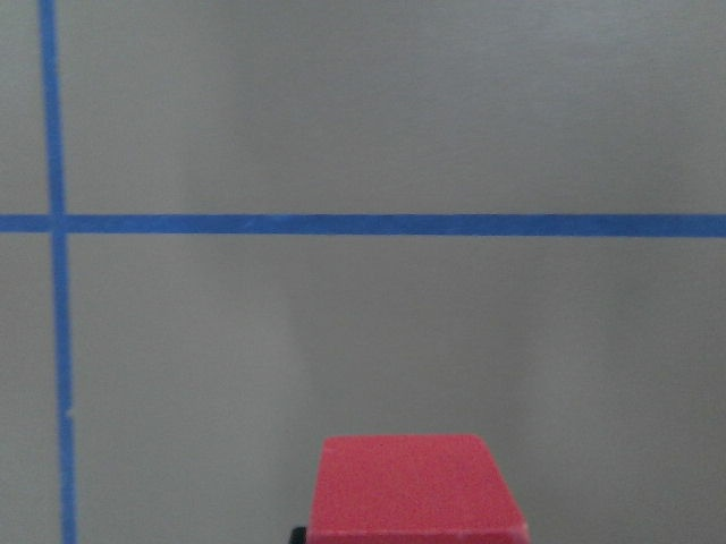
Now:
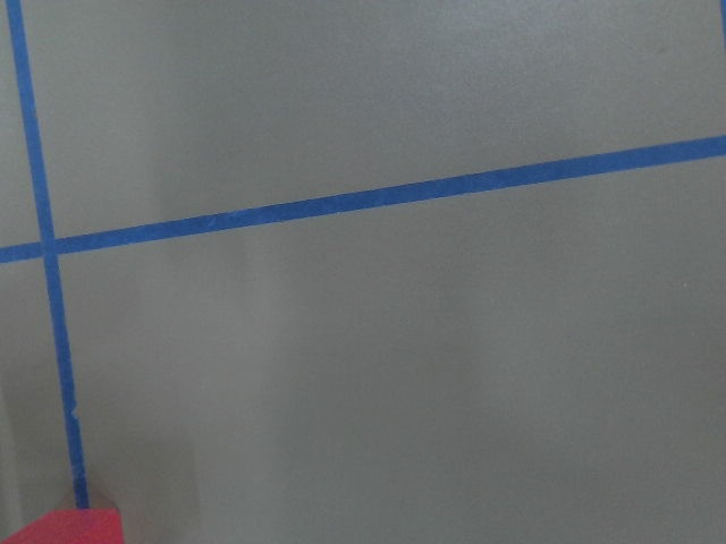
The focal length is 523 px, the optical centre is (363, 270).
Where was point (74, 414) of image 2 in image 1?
[68, 415]
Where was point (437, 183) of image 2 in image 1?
[524, 217]
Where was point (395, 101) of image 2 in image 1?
[489, 112]
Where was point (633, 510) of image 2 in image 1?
out of view
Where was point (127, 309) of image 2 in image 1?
[140, 308]
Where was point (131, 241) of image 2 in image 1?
[153, 231]
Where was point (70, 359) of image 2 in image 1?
[69, 353]
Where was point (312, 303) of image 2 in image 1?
[355, 334]
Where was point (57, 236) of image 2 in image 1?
[68, 211]
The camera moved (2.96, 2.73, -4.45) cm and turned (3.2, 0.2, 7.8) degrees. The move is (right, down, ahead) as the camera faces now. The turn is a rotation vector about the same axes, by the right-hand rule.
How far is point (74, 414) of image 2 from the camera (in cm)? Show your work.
Same point in image 1: (68, 415)
Lens distortion: small
With the camera's turn undone = (68, 415) rotated by (-3.2, -0.2, -7.8) degrees = (85, 487)
Parallax in y = 487 - 414 = 73 px
Pixels from centre = 487 - 270 = 217 px
Depth = (focal length · move down - pixels from centre · move ahead) / parallax = (523 · 2.73 - 217 · (-4.45)) / 73 = (1427.79 - (-965.65)) / 73 = 2393.44 / 73 = 32.8 cm
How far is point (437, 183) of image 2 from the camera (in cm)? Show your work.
Same point in image 1: (524, 217)
Lens distortion: small
With the camera's turn undone = (524, 217) rotated by (-3.2, -0.2, -7.8) degrees = (515, 225)
Parallax in x = 515 - 437 = 78 px
Pixels from centre = 515 - 363 = 152 px
Depth = (focal length · move right - pixels from centre · move ahead) / parallax = (523 · 2.96 - 152 · (-4.45)) / 78 = (1548.08 - (-676.4)) / 78 = 2224.48 / 78 = 28.5 cm
